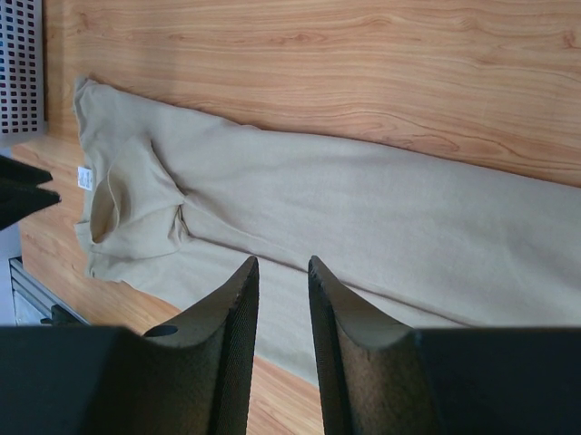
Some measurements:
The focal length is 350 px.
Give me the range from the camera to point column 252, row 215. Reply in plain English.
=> Roughly 33.5 cm from the viewpoint.
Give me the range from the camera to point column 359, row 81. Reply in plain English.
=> Maybe 25.8 cm.
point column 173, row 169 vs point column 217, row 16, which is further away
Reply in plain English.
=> It's point column 173, row 169.
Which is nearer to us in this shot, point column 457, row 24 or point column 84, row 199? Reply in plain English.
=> The closer one is point column 457, row 24.
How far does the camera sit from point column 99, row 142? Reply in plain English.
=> 44.9 cm from the camera.
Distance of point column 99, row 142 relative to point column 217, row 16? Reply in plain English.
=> Looks like 23.6 cm.
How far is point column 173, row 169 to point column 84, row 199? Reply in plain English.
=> I get 22.6 cm.
